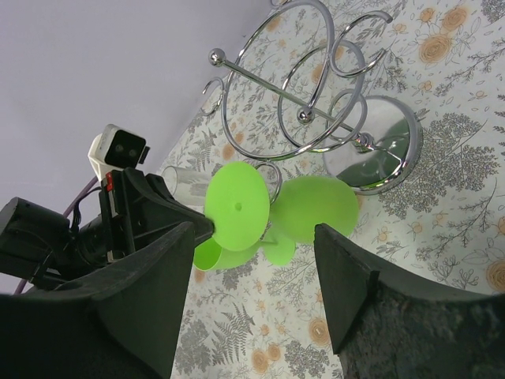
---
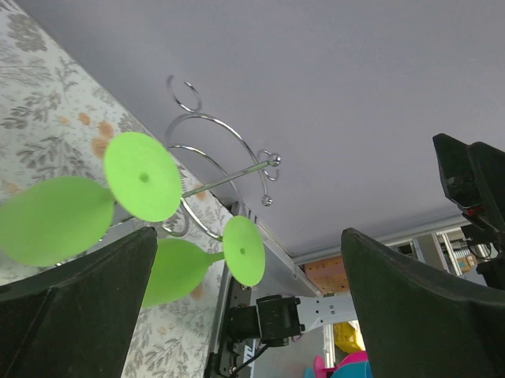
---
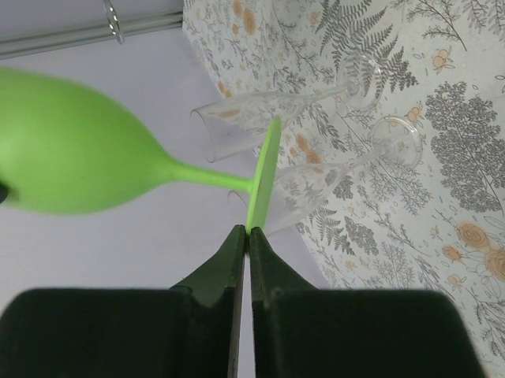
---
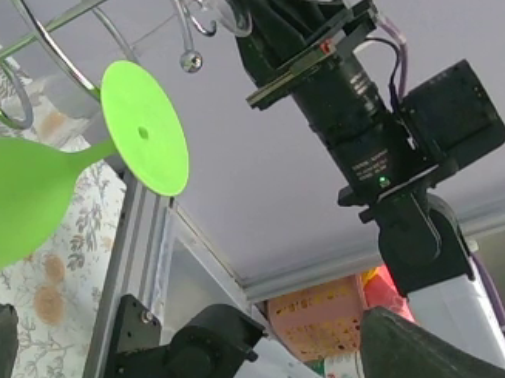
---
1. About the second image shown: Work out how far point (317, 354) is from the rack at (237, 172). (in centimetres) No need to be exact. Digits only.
80
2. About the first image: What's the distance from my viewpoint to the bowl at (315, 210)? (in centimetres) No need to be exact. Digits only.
33
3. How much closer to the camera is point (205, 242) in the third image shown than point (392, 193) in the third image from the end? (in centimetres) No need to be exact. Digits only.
13
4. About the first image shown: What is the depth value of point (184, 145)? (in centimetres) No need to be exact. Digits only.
84
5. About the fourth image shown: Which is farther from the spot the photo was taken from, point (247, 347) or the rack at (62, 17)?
point (247, 347)
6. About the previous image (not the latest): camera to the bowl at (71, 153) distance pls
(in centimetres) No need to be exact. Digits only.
16
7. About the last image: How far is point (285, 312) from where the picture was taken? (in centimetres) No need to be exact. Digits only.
101
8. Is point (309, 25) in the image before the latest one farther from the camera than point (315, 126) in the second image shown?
No
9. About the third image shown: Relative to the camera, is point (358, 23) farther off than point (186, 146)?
No
